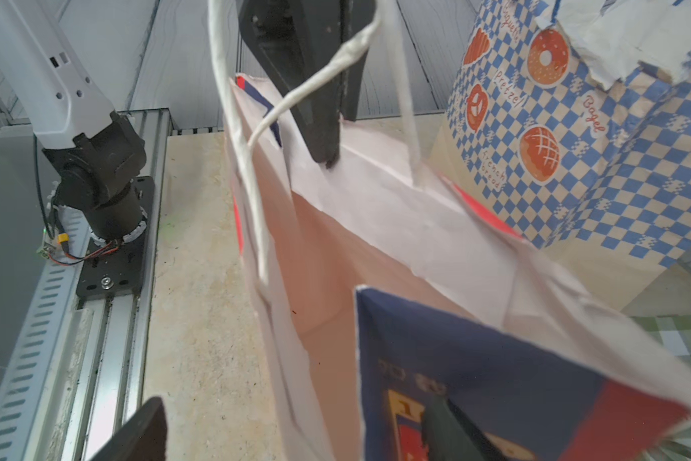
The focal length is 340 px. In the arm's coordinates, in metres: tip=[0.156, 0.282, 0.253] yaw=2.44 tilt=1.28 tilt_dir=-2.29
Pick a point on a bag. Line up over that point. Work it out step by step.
Bag: at (677, 159)
Going straight down, the gripper lands: below the picture
Gap right in the picture ≈ 0.299 m
Gap up in the picture ≈ 0.187 m
Picture right, in the arm's axes = (cos(yaw), sin(yaw)) = (cos(2.44), sin(2.44)) = (-0.764, 0.645)
Picture up, in the arm's axes = (-sin(yaw), cos(yaw)) = (-0.645, -0.764)
Move = gap right × picture right + gap up × picture up = 0.299 × (-0.764, 0.645) + 0.187 × (-0.645, -0.764) = (-0.349, 0.050) m
Goal = tip + move = (0.156, 0.282) + (-0.349, 0.050) = (-0.193, 0.332) m
Length of the move = √((-0.349)² + 0.050²) = 0.353 m
Lined up before moving (within 0.02 m)? 0.353 ≥ 0.02, so no
